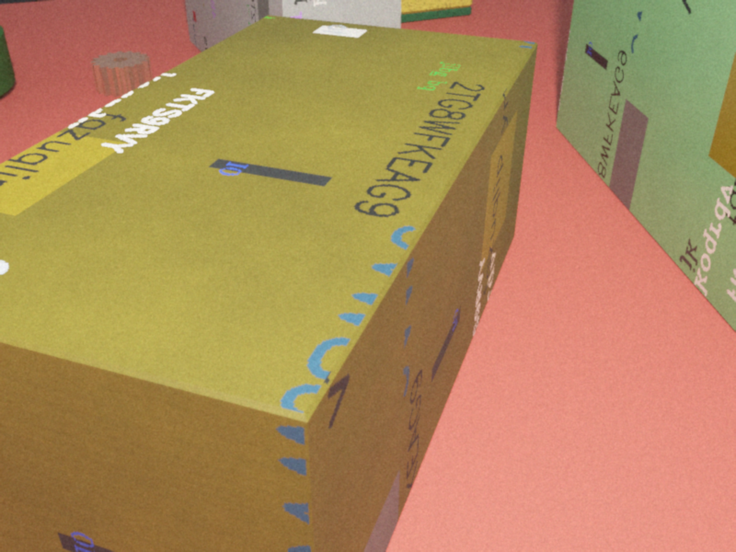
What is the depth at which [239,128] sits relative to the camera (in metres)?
0.198

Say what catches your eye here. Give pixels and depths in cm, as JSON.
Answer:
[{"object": "gear", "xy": [120, 73], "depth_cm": 42.7}]

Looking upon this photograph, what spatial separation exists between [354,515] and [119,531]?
0.142ft

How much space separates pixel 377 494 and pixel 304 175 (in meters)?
0.071

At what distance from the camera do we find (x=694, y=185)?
271 mm

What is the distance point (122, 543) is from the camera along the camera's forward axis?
0.144 metres

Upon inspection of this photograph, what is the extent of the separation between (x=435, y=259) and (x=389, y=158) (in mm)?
28

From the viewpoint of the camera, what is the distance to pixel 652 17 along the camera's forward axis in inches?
11.48

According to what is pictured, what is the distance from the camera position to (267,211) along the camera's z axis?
0.528ft

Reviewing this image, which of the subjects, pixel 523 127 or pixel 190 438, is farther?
pixel 523 127

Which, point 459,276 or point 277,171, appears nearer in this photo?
point 277,171

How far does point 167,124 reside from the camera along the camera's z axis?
0.200 meters

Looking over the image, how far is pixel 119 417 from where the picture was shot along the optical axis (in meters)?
0.124

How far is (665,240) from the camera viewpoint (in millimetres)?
294

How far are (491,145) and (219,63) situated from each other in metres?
0.091

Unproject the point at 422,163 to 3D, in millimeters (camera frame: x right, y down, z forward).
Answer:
(13, -26, 181)

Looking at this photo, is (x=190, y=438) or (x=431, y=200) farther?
(x=431, y=200)

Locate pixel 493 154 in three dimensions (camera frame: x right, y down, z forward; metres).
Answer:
(0.035, -0.034, 0.219)
